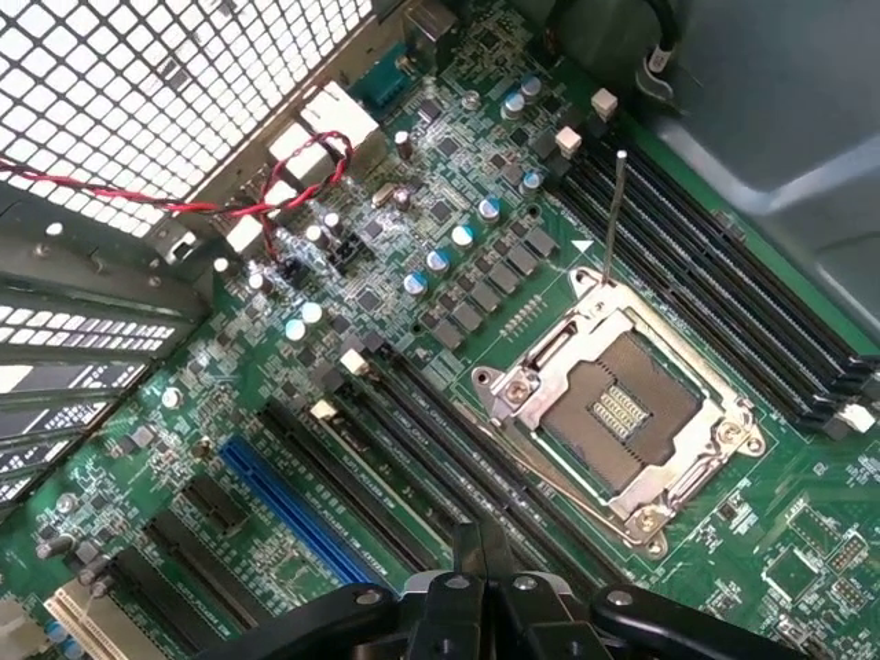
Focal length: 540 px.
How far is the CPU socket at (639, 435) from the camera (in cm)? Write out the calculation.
Physical size ≈ 8.4 cm
Opposite edges: (541, 339), (695, 491)
Size in pixels = √((695 − 541)² + (491 − 339)²) = 216 px
Depth = focal length × physical size / size in pixels = 540 × 8.4 / 216 = 21.0 cm
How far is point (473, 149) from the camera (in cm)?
22.1
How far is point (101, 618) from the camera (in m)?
0.200
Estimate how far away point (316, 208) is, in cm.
22.1
